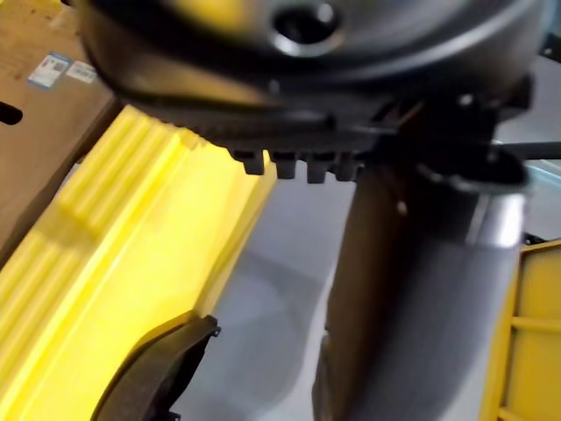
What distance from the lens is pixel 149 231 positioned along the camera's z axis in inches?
7.85

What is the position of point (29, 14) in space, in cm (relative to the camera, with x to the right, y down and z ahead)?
(-47.2, -38.0, 44.1)

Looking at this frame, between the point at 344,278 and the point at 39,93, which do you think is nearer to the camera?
the point at 344,278

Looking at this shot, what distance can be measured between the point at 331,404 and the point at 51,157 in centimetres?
50.8

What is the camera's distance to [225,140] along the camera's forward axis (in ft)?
0.202

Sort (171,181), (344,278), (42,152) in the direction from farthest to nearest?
1. (42,152)
2. (171,181)
3. (344,278)

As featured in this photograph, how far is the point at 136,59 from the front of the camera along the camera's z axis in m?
0.044

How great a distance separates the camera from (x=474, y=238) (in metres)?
0.044

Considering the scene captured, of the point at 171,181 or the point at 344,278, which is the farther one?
the point at 171,181

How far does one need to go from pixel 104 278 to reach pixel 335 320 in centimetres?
16.8

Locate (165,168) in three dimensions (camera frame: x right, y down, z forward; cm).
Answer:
(-9.2, -4.1, 18.8)

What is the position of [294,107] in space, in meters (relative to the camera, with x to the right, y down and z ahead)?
(0.000, -0.022, 0.048)

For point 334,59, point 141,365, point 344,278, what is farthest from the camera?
point 141,365

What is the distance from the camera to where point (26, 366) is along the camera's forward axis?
140mm

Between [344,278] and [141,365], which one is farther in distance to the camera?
[141,365]

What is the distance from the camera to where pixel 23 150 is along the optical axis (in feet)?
1.266

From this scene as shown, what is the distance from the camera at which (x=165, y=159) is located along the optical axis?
18.4cm

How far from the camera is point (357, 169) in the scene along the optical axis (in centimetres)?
7.8

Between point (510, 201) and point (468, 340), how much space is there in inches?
1.09

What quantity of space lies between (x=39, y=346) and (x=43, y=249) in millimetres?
55

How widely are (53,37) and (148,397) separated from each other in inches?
22.91

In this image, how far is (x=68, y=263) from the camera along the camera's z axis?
15.6 cm

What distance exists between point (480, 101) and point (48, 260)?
0.214 m
